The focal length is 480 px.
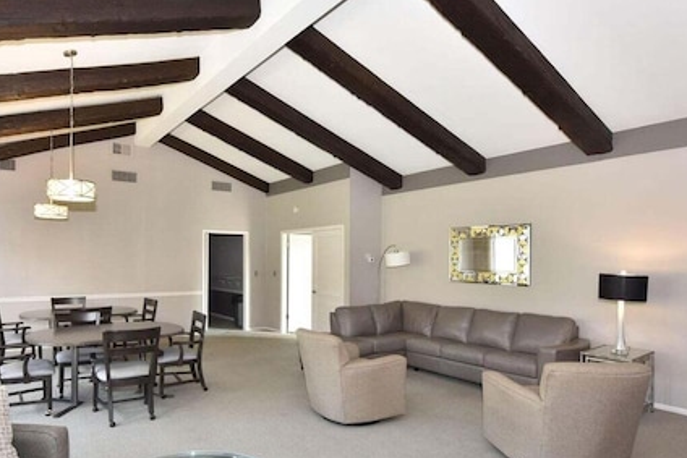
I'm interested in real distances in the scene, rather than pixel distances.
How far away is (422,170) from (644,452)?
4708mm

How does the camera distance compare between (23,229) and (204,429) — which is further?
(23,229)

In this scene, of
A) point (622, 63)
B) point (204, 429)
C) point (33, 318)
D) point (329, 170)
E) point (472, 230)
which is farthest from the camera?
point (329, 170)

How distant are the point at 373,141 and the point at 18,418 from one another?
5.55m

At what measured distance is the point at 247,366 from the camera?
6372mm

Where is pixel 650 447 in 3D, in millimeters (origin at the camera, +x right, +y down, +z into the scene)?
(2408, 1753, 4072)

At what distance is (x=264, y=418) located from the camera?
432 cm

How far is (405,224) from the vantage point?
311 inches

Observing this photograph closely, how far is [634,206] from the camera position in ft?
18.0

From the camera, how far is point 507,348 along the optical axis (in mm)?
5885

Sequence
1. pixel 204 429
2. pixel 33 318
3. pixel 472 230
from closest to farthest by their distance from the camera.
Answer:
pixel 204 429 → pixel 33 318 → pixel 472 230

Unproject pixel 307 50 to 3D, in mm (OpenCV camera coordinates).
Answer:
(-410, -1846, 5195)

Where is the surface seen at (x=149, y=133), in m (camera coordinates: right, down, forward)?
(-3.13, -1.53, 7.57)

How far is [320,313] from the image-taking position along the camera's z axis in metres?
8.76

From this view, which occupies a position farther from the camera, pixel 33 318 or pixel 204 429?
pixel 33 318

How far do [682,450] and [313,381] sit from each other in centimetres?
295

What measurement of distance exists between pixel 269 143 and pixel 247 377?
4.13 metres

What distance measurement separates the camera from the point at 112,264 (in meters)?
8.04

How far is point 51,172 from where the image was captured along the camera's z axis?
7525mm

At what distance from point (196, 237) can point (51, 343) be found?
5.15m

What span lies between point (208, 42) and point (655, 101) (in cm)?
440

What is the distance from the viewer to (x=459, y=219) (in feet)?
23.4

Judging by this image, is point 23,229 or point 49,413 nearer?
point 49,413
